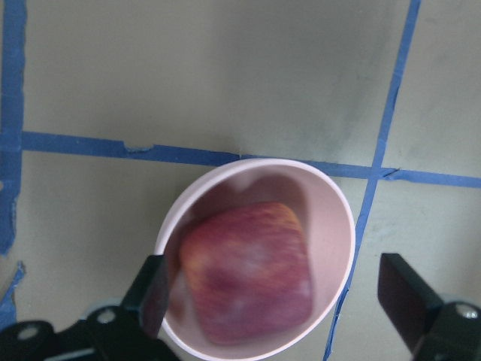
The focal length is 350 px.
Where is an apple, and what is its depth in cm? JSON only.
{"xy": [244, 262], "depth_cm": 17.9}
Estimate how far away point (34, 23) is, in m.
0.167
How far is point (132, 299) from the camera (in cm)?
11.0
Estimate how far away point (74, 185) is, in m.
0.192
